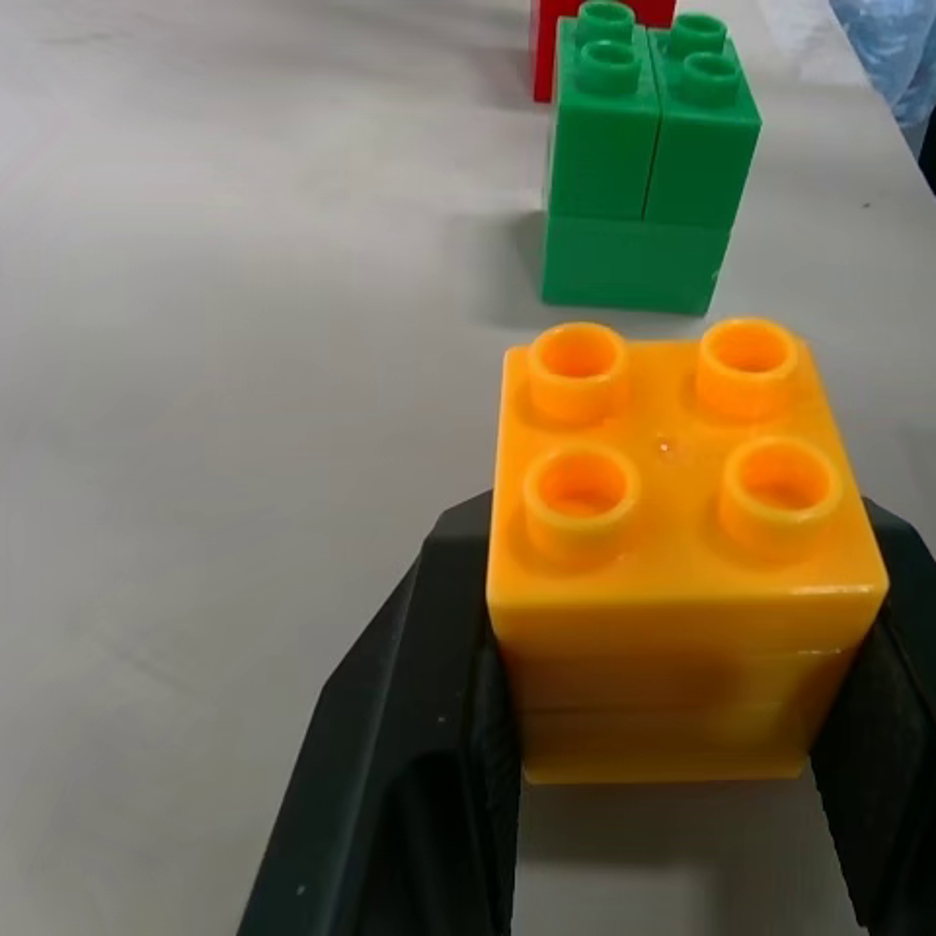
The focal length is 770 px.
**Would the green cube seen at 710,121 need a longer hook than the bumpy yellow-orange cube seen at 689,576 to pull it in to the camera?**
yes

**Would the right arm have the shorter reach to the bumpy yellow-orange cube seen at 689,576, if arms stood at the photo's left and right edges?**
yes

**If you cut the picture in two and binned the half without the bumpy yellow-orange cube seen at 689,576, which half, right or left, did you bin?**
left

**Pushing the green cube seen at 710,121 from its left side in the image, would it travel toward the edge or the middle of the photo?**
the edge

